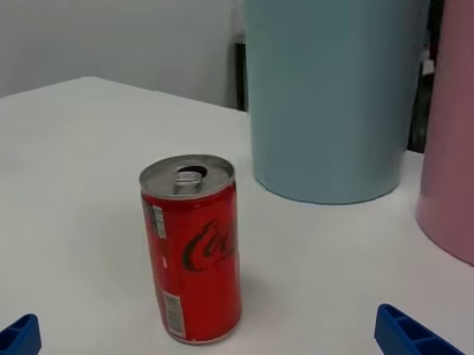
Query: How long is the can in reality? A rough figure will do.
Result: 4 in
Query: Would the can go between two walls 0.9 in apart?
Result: no
